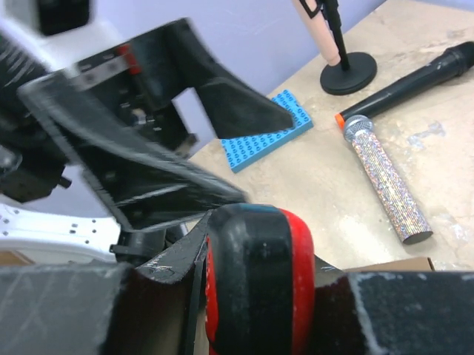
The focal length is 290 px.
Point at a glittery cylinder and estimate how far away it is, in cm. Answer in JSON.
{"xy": [410, 225], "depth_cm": 37.1}
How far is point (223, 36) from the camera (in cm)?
62.4
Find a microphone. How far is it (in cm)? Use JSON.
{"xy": [455, 62], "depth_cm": 46.4}
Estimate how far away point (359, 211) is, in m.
0.45
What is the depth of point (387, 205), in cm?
40.5
